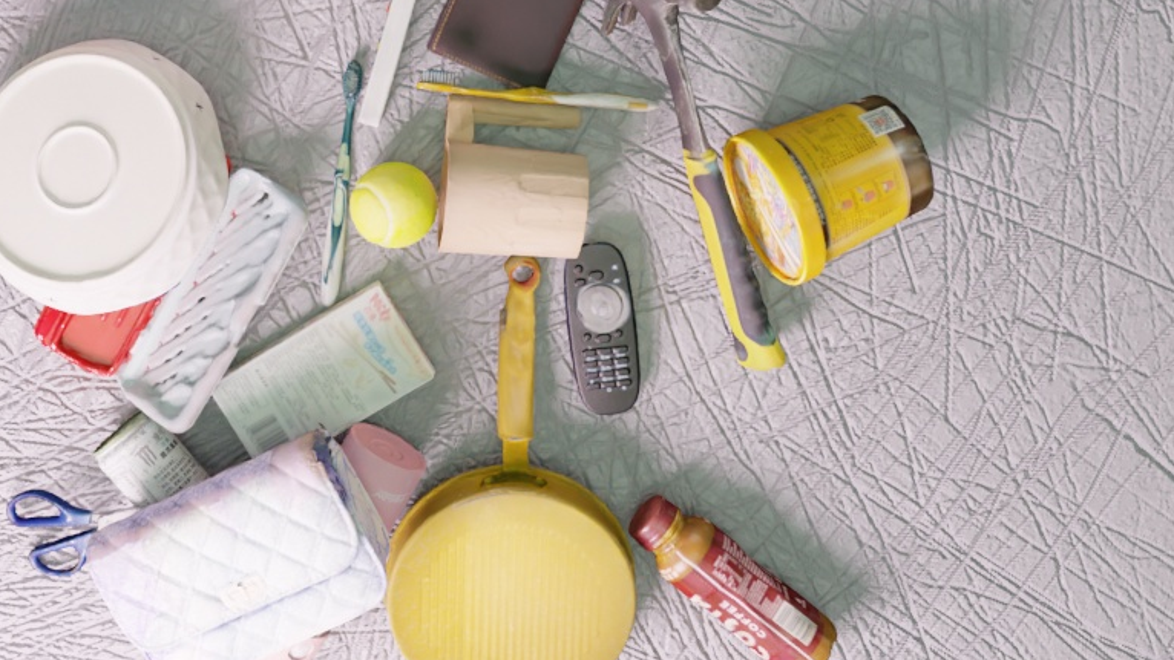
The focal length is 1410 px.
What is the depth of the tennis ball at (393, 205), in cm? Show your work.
Edge pixels: (348, 205), (437, 205)
True size across the line of sight ≈ 6.6 cm
Size in pixels = 437 - 348 = 89 px
Distance = focal length × true size / size in pixels = 1410 × 6.6 / 89 = 104.6 cm
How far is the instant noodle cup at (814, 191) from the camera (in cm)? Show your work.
Edge pixels: (738, 220), (923, 149)
True size across the line of sight ≈ 14.5 cm
Size in pixels = √((923 - 738)² + (220 - 149)²) = 198 px
Distance = focal length × true size / size in pixels = 1410 × 14.5 / 198 = 103.3 cm
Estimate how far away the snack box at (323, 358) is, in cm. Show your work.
Edge pixels: (236, 435), (409, 327)
True size across the line of sight ≈ 15.8 cm
Size in pixels = √((409 - 236)² + (435 - 327)²) = 204 px
Distance = focal length × true size / size in pixels = 1410 × 15.8 / 204 = 109.2 cm
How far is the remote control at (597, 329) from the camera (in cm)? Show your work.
Edge pixels: (591, 242), (609, 415)
True size across the line of sight ≈ 13.5 cm
Size in pixels = √((609 - 591)² + (415 - 242)²) = 174 px
Distance = focal length × true size / size in pixels = 1410 × 13.5 / 174 = 109.4 cm
